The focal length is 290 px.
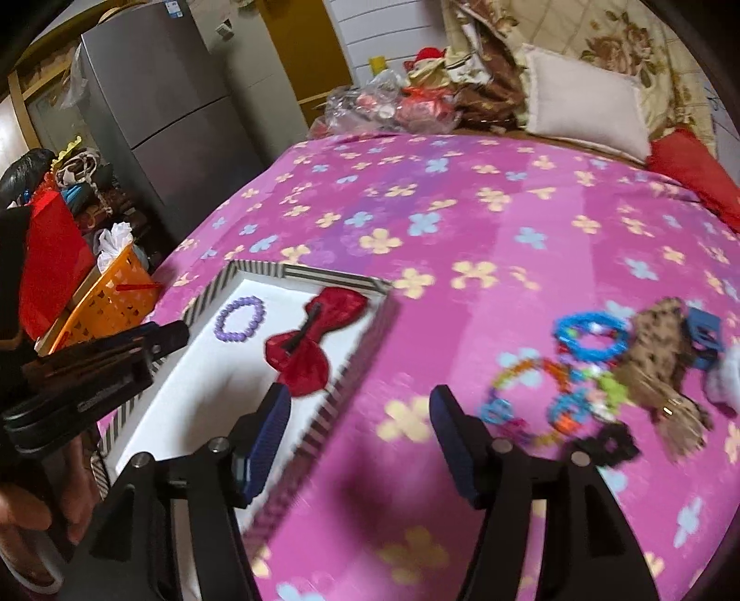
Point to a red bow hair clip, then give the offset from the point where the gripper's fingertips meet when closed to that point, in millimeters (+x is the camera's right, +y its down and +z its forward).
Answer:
(315,340), offset (-37, -15, 112)

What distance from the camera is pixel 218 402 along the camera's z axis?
9.42 inches

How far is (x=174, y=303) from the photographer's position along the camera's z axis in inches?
15.17

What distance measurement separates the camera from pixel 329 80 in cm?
91.4

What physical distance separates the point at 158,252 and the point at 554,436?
52.03 inches

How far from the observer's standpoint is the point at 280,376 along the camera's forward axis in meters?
0.225

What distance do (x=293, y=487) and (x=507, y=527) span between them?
159 mm

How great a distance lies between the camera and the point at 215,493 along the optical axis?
0.180 ft

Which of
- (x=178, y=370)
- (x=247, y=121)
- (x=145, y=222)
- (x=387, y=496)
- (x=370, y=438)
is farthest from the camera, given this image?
(x=247, y=121)

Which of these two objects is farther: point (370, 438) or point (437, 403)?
point (370, 438)

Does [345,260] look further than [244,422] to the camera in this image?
Yes

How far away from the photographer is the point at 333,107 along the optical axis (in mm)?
633

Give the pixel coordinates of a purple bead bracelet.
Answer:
[241,319]

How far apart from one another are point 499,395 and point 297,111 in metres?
1.518

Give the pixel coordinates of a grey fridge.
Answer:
(157,102)

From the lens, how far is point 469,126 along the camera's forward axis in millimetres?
638

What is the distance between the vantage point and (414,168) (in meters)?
0.441

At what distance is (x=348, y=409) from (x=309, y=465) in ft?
0.171

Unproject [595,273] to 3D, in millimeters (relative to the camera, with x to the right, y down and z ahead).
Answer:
(240, -42, 207)

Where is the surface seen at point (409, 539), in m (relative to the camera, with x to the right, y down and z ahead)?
(0.032, 0.138, 0.133)
